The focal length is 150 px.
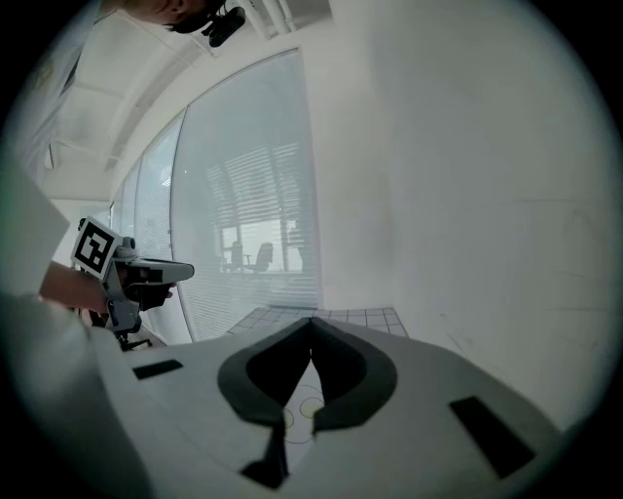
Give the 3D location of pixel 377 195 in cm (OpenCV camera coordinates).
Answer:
(23.8, -18.7, 48.8)

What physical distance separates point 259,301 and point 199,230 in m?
0.55

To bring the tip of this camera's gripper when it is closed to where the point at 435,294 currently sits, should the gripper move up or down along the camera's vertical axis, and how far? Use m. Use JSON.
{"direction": "down", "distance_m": 0.040}

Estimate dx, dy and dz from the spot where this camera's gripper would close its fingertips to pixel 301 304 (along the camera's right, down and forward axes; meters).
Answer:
(-0.038, 0.197, 0.502)

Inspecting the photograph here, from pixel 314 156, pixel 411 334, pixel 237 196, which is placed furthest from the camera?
pixel 237 196

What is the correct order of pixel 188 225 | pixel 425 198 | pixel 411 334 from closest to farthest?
pixel 425 198 < pixel 411 334 < pixel 188 225

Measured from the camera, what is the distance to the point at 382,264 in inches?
19.85

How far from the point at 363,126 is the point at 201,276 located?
1.14m

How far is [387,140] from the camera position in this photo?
407mm

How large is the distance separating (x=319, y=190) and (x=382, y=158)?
0.27 meters

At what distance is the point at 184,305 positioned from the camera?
84.4 cm

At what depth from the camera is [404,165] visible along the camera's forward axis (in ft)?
1.08

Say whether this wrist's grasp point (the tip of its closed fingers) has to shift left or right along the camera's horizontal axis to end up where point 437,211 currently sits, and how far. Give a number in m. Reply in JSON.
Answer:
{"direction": "right", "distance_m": 0.240}

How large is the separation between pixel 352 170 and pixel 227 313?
95.1 cm

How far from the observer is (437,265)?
226 millimetres

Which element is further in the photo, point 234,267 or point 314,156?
point 234,267

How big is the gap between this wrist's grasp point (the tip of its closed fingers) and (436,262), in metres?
0.28

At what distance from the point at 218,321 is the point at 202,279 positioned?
0.28 meters

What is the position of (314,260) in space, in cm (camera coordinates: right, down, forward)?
(1.3, 5.4, 57.7)

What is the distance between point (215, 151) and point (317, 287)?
3.033ft

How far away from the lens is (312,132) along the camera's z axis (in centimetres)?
52.7

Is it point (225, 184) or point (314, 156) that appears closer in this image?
point (314, 156)

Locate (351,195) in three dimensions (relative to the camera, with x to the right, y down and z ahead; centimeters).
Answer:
(14.9, -19.1, 51.2)

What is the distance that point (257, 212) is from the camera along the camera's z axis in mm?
624

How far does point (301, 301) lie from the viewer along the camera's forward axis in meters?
0.61

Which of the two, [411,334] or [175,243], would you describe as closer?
[411,334]

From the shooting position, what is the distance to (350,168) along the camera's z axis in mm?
503
